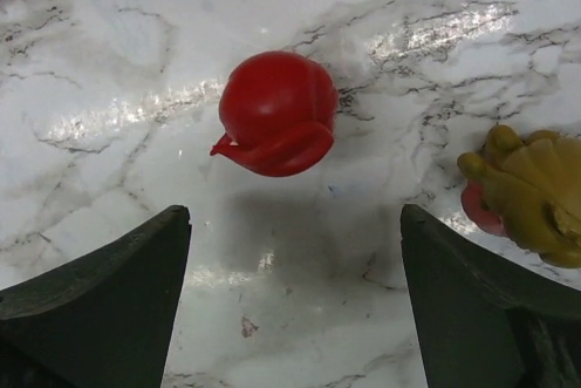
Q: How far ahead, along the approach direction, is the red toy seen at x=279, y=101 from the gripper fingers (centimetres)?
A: 1.0 centimetres.
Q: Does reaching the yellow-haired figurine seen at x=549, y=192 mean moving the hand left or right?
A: Right.
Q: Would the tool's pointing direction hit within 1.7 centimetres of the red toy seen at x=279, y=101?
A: No.
